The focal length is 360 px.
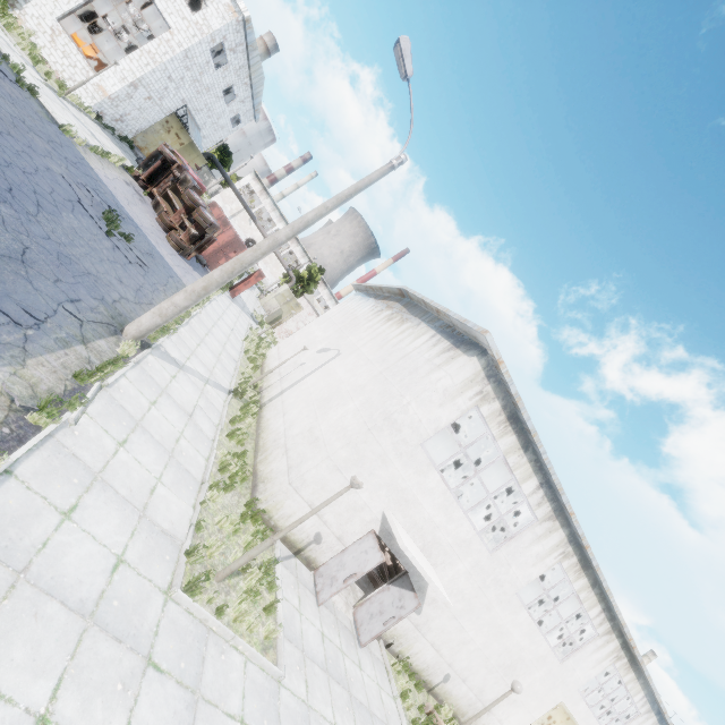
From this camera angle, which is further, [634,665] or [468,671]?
[634,665]

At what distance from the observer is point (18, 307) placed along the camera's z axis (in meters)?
6.62

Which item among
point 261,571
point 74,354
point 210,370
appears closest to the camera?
point 74,354

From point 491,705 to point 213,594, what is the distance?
9.42 metres

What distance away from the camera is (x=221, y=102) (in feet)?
101

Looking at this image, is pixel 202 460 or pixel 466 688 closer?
pixel 202 460

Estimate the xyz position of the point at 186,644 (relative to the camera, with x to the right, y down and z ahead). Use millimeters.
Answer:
(-2699, 4314, 5555)

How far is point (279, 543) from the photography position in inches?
394

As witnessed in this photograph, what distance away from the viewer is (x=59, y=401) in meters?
6.20

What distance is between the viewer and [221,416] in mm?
12094

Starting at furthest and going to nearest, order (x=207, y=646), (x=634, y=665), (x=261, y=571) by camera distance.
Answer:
1. (x=634, y=665)
2. (x=261, y=571)
3. (x=207, y=646)

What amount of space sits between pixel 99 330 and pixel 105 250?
4.77m

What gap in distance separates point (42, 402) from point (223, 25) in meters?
26.6

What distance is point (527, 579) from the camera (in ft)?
44.5

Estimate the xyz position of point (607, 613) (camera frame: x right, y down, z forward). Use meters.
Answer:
(10.42, 10.66, 15.41)

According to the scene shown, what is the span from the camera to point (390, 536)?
37.4ft

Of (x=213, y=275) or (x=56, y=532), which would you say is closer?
(x=56, y=532)

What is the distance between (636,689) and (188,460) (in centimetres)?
2406

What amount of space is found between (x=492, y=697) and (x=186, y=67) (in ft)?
124

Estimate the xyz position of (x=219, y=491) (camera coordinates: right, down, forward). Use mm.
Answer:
(-3419, 3067, 8648)

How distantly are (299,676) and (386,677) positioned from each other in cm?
553

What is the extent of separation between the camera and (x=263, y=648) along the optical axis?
706 centimetres

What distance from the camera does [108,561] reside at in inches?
205
